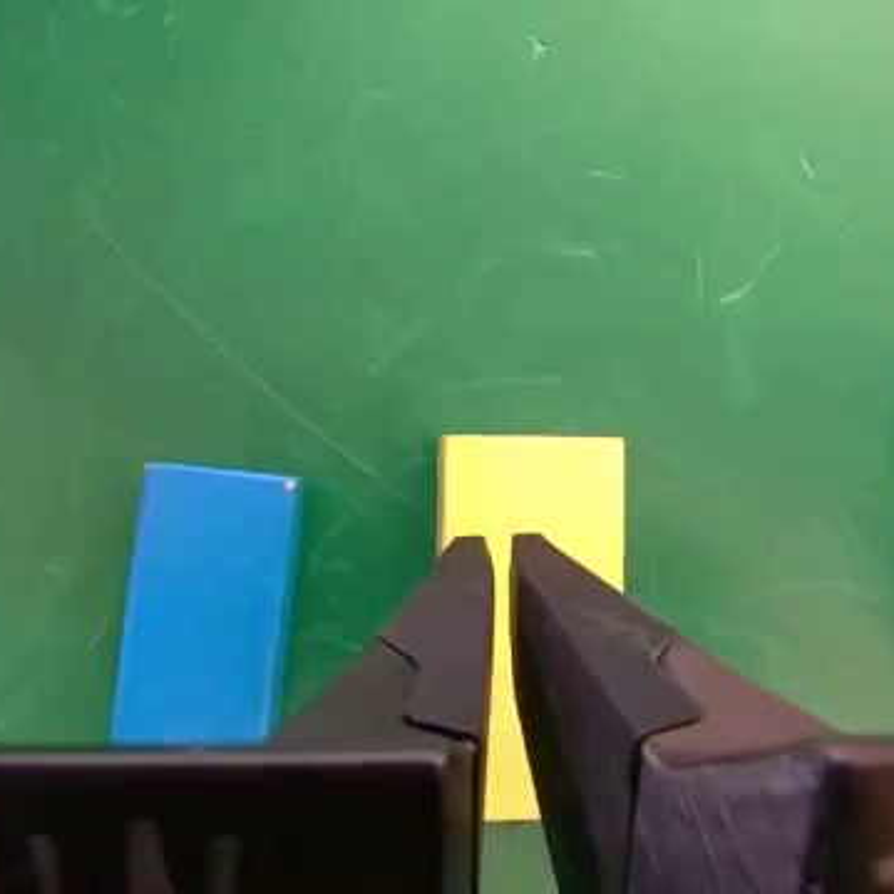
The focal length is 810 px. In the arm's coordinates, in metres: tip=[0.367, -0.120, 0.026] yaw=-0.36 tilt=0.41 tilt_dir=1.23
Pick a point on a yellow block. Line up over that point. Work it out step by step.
Yellow block: pixel (535, 487)
Going straight down, the gripper lands at: (496, 552)
Error right in the image ≈ 0.005 m
Error up in the image ≈ 0.012 m
Image right, in the arm's axes = (cos(yaw), sin(yaw)) = (cos(-0.36), sin(-0.36)) = (0.936, -0.352)
Image up, in the arm's axes = (-sin(yaw), cos(yaw)) = (0.352, 0.936)
Move = error right × image right + error up × image up = 0.005 × (0.936, -0.352) + 0.012 × (0.352, 0.936) = (0.009, 0.009) m
Target = tip + move = (0.367, -0.120) + (0.009, 0.009) = (0.376, -0.111) m
Distance to move = √(0.009² + 0.009²) = 0.013 m
Already lined up (within 0.02 m)? 0.013 < 0.02, so yes
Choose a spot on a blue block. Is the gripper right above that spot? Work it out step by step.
Blue block: pixel (207, 604)
Going straight down, the gripper lands at: (496, 552)
Error right in the image ≈ -0.047 m
Error up in the image ≈ -0.007 m
Image right, in the arm's axes = (cos(yaw), sin(yaw)) = (cos(-0.36), sin(-0.36)) = (0.936, -0.352)
Image up, in the arm's axes = (-sin(yaw), cos(yaw)) = (0.352, 0.936)
Move = error right × image right + error up × image up = -0.047 × (0.936, -0.352) + (-0.007) × (0.352, 0.936) = (-0.046, 0.010) m
Target = tip + move = (0.367, -0.120) + (-0.046, 0.010) = (0.321, -0.110) m
Distance to move = √((-0.046)² + 0.010²) = 0.047 m
Lined up (within 0.02 m)? 0.047 ≥ 0.02, so no
